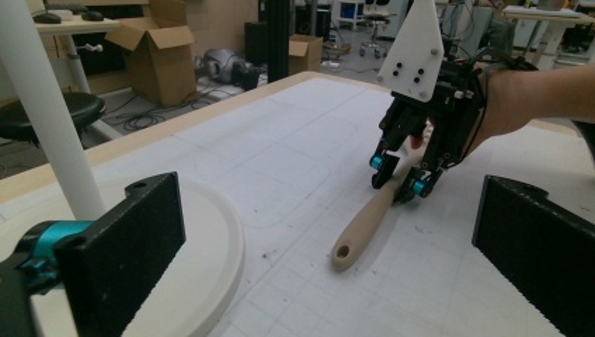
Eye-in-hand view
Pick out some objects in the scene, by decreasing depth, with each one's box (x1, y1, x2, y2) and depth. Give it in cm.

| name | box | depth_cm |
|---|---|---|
| cardboard box | [289, 35, 323, 74] | 256.9 |
| cardboard box | [105, 0, 196, 105] | 200.2 |
| black computer mouse | [81, 11, 104, 21] | 136.8 |
| black computer mouse | [34, 13, 62, 24] | 126.2 |
| office chair | [0, 93, 105, 146] | 98.6 |
| white round stand | [0, 180, 244, 337] | 21.8 |

